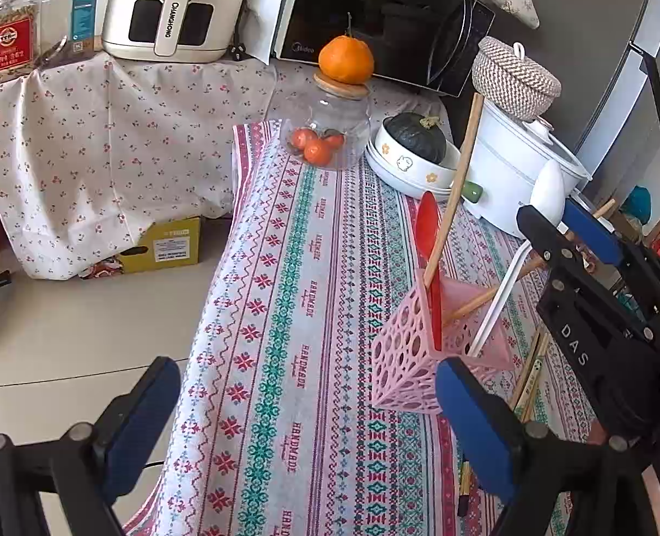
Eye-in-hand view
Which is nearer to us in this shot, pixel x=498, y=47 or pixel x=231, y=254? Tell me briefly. Looks like pixel x=231, y=254.
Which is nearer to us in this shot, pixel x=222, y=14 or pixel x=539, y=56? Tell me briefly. Looks like pixel x=222, y=14.
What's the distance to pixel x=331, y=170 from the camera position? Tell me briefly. Depth: 480 mm.
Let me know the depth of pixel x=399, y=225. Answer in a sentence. I'd estimate 441 mm.
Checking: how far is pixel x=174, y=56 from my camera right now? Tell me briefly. 411 mm from the camera.
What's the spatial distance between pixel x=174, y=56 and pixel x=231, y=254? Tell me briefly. Roughly 358 mm in a straight line.
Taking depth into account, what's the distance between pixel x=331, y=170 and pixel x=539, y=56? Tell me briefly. Around 659 mm.
